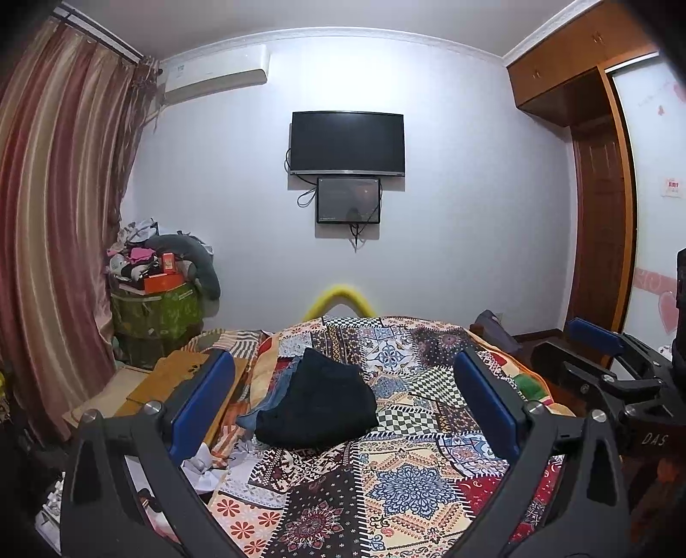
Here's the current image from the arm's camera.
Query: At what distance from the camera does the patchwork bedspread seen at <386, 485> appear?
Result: 0.30 metres
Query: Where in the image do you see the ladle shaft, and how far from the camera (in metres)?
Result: I don't see any ladle shaft in this image.
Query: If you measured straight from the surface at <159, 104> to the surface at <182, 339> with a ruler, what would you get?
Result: 1.84 metres
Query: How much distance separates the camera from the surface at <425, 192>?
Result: 1.65 metres
